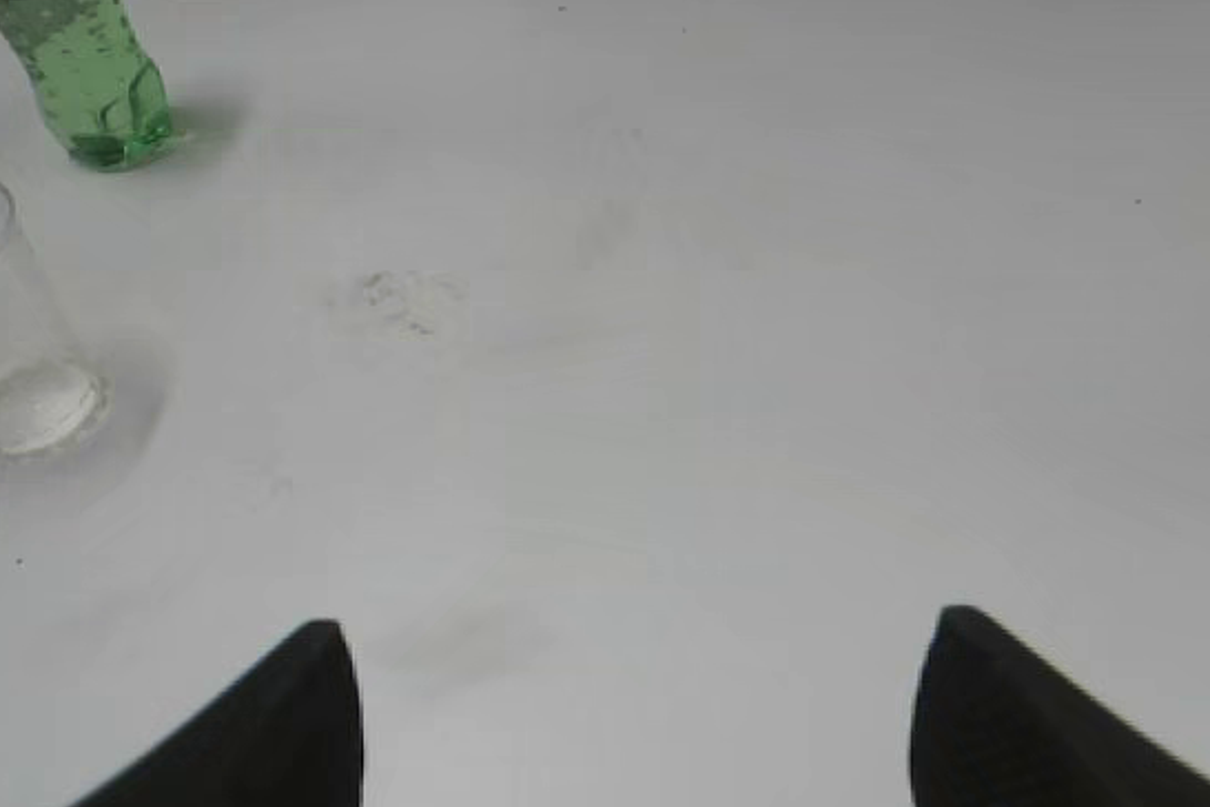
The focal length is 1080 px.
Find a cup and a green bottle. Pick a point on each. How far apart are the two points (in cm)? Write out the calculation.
Cup: at (18, 386), depth ≈ 41.9 cm
Green bottle: at (98, 85), depth ≈ 52.6 cm
Gap in the image plane ≈ 15.5 cm
Depth gap = 52.6 - 41.9 = 10.7 cm
Distance = √(gap in the image plane² + depth gap²) = √(15.5² + 10.7²) = 18.8 cm
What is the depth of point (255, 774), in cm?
8.9
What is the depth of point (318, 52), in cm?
61.2
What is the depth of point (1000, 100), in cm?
55.6
